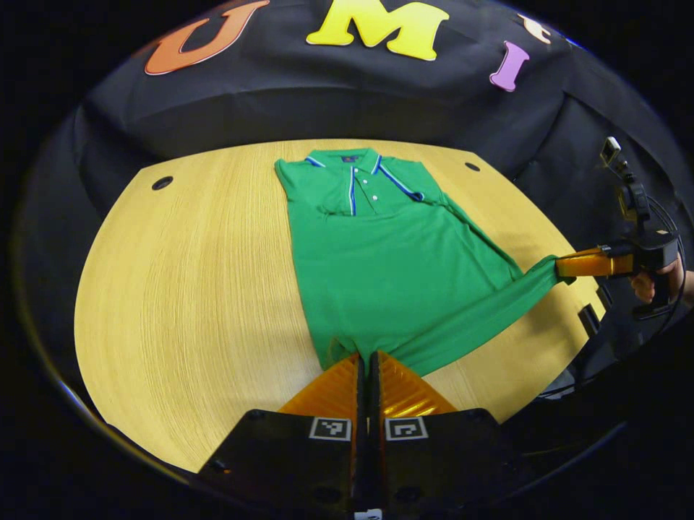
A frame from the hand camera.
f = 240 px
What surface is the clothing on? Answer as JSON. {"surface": "table", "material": "light wood or wood-look"}
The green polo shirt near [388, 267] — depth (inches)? 11.3
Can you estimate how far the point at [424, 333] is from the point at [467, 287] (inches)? 4.2
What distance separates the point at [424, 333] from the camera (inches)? 8.7
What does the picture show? Two grippers handling a green polo shirt spread on a light wooden table in front of a black backdrop with colorful letters.
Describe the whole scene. A green polo shirt lies on a light wood-look table, with its collar at the far side. The gripper at the bottom is at the shirt's near edge, while another hand-held gripper on the right pulls at the hem. Black fabric hangs behind the table, with colorful letters on it.
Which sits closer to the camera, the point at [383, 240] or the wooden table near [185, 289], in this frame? wooden table near [185, 289]
